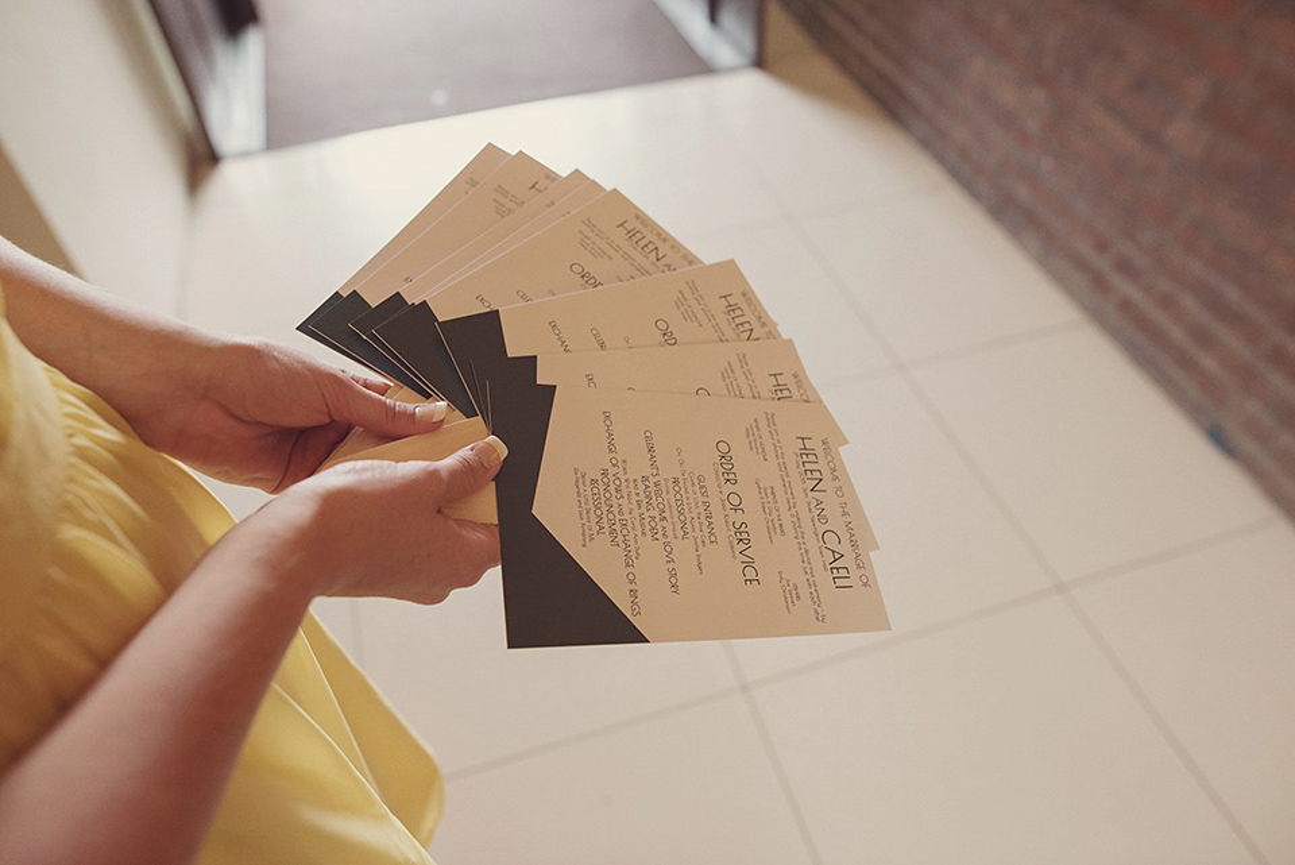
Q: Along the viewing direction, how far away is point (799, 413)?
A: 609 millimeters.
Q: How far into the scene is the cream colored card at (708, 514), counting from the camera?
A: 568 millimeters.
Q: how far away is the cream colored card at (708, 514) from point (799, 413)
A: 83 millimeters.
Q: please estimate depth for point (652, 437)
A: 588 millimeters.
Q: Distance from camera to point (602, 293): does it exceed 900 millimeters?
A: Nope.
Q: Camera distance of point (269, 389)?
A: 578 millimeters.
